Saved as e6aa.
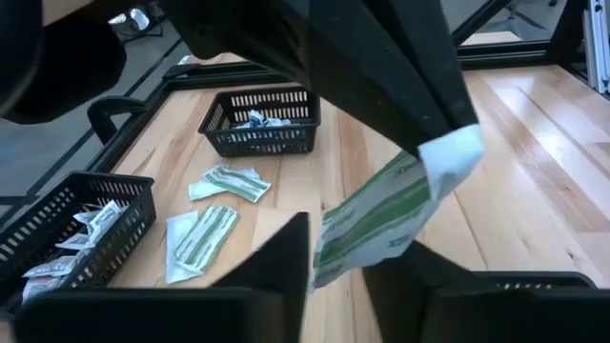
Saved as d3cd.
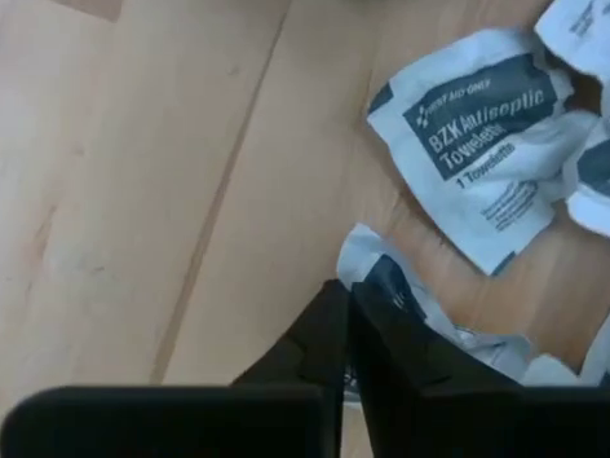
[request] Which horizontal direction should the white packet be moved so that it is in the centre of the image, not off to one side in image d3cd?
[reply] left
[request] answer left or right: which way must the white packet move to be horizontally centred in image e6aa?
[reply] right
